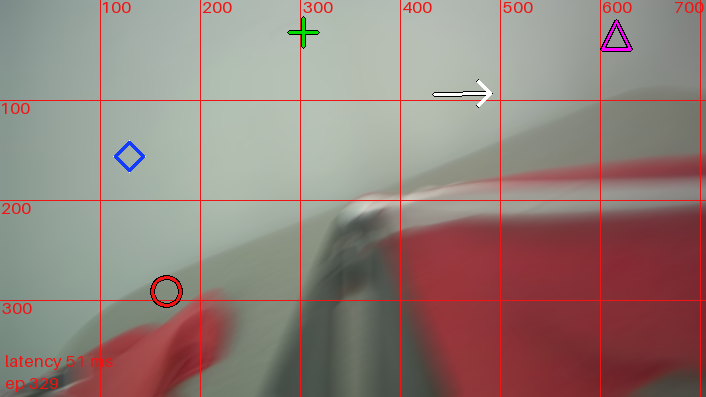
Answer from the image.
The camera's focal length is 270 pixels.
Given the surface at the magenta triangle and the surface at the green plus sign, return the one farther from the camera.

surface at the magenta triangle

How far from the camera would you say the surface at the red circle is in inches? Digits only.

14.0

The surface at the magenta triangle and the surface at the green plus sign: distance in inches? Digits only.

28.5

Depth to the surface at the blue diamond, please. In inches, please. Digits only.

17.3

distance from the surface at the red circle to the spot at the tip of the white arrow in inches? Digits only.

27.1

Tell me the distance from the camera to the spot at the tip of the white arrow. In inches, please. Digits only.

22.1

